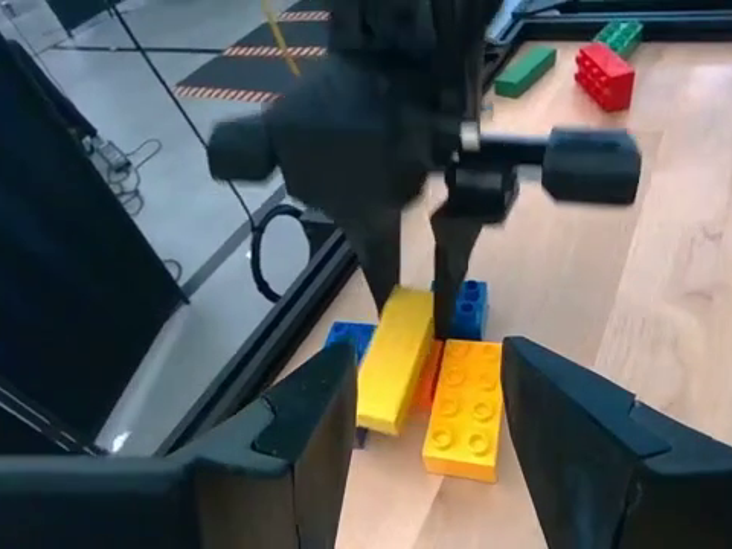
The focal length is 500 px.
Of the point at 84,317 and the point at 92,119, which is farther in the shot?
the point at 92,119

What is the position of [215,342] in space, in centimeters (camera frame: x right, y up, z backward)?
(-44.7, -20.3, -149.1)

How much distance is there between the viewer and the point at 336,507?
0.272 ft

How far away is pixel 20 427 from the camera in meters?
1.148

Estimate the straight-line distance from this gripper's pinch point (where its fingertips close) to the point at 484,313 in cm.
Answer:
16.4

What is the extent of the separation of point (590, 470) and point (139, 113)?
3309 millimetres

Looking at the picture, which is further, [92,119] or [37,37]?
[37,37]

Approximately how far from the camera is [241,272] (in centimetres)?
168.9

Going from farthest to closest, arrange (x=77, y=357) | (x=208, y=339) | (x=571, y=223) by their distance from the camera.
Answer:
(x=208, y=339) > (x=77, y=357) > (x=571, y=223)

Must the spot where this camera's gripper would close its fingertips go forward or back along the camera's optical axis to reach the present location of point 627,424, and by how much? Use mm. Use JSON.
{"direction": "back", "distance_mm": 44}

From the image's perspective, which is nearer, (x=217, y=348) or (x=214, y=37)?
(x=217, y=348)

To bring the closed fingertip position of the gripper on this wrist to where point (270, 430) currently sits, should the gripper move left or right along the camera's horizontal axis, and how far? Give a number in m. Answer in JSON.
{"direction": "left", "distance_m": 0.027}

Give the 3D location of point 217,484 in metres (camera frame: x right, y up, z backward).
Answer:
(-0.012, -0.017, -0.040)

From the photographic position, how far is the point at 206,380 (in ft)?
4.567

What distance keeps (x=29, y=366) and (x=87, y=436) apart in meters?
0.260

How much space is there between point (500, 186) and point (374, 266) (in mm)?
75

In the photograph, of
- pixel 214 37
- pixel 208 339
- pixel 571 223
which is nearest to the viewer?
pixel 571 223

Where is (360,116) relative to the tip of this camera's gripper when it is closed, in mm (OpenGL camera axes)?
(-16, 65, -31)

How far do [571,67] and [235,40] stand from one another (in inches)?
136.44

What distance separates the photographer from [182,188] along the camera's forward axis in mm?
2212

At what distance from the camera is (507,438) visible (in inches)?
9.09

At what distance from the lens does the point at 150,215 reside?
2106 mm

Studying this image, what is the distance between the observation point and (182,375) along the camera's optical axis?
1.430 m

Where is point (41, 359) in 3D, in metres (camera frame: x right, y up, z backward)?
(-0.765, -0.200, -1.189)

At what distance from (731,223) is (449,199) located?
0.679 ft

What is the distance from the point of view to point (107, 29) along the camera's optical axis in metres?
4.157

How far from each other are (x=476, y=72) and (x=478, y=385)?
5.40 inches
